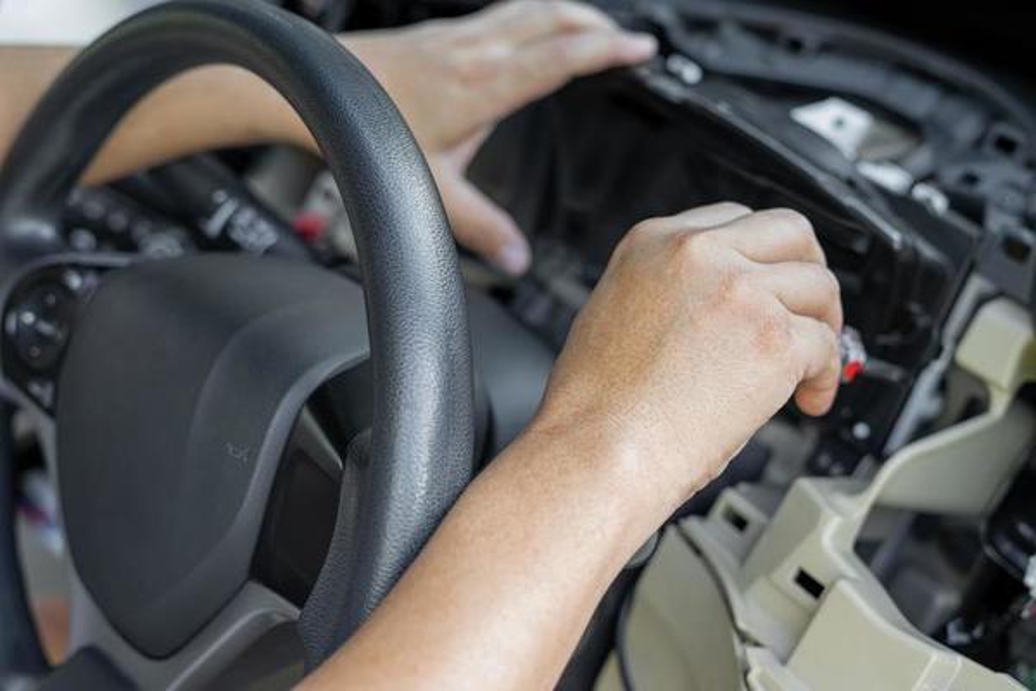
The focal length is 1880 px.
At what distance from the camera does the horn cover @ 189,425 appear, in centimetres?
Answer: 76.0cm
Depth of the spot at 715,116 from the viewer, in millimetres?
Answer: 870mm
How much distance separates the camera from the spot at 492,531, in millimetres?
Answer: 622mm
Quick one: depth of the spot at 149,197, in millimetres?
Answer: 1015mm
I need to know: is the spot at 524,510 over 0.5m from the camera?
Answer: yes
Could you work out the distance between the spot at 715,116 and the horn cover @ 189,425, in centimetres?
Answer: 28.5cm
